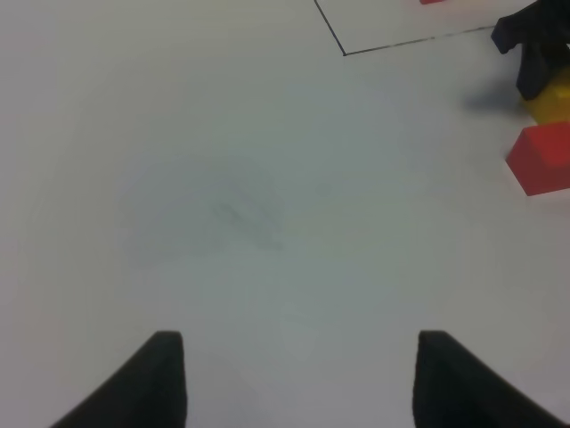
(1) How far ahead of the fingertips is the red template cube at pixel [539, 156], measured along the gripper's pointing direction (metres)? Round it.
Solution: 0.30 m
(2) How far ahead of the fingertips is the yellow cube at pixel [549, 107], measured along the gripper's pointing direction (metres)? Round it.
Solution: 0.36 m
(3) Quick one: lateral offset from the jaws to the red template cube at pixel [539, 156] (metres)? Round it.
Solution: right by 0.19 m
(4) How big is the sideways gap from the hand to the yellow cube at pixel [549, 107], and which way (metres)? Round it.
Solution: right by 0.22 m
